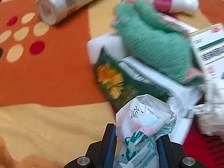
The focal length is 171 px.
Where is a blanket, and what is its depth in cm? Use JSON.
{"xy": [13, 79], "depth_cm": 19.6}
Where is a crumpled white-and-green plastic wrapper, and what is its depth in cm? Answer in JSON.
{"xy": [143, 126], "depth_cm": 10.0}
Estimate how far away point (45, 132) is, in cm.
16.5
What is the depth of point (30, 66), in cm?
21.3
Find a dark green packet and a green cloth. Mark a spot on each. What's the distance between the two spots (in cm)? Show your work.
Dark green packet: at (115, 79), depth ≈ 17.5 cm
Green cloth: at (154, 41), depth ≈ 17.7 cm
Offset in the image plane ≈ 5.8 cm
Depth offset = 17.7 - 17.5 = 0.2 cm
Total distance = √(offset in the image plane² + depth offset²) = √(5.8² + 0.2²) = 5.8 cm
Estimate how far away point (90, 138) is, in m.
0.171
